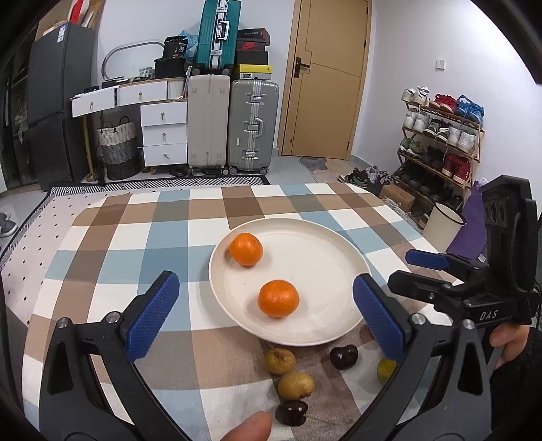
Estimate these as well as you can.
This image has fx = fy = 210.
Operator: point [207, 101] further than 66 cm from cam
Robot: yes
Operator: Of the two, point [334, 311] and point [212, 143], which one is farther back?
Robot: point [212, 143]
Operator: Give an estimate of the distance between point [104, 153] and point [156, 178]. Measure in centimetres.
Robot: about 61 cm
